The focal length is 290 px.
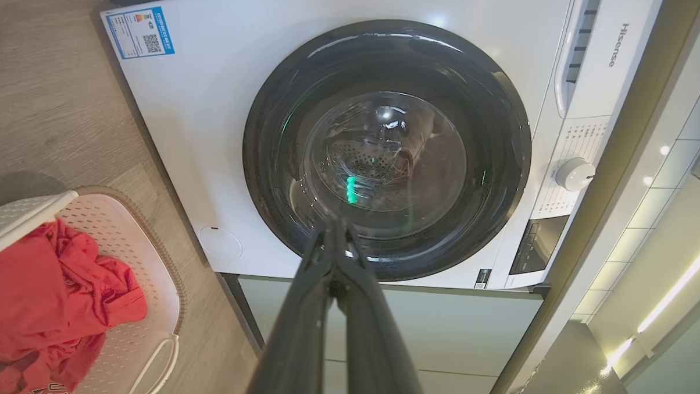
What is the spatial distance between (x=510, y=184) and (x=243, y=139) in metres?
0.44

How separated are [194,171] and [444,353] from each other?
0.84 m

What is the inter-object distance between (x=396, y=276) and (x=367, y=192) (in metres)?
0.19

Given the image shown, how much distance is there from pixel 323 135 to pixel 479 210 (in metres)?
0.30

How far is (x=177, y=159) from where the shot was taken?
56.0 cm

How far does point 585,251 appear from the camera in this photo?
548 millimetres

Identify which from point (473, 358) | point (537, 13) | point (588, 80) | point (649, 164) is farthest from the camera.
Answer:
point (473, 358)

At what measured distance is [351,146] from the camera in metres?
0.51

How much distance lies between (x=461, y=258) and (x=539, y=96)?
309 mm

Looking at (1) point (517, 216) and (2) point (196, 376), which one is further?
(2) point (196, 376)

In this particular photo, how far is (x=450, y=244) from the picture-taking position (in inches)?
21.60

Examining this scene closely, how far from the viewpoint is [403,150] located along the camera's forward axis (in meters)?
0.49

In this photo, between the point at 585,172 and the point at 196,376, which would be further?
the point at 196,376

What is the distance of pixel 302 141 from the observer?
49.2 centimetres

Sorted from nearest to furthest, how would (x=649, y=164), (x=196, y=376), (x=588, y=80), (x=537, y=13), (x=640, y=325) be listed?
(x=537, y=13) < (x=588, y=80) < (x=649, y=164) < (x=196, y=376) < (x=640, y=325)

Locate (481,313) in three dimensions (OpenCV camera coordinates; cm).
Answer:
(32.7, 29.1, 72.1)

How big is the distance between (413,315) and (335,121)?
0.56 metres

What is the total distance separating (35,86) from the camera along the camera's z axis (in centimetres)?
36.4

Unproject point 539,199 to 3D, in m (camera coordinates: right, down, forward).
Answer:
(0.328, 0.005, 0.498)

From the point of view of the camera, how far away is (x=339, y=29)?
1.223 ft

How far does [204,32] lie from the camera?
1.367ft

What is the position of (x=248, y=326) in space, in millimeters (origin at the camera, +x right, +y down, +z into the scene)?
(-372, 476, 1040)

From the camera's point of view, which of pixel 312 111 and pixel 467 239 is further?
pixel 467 239
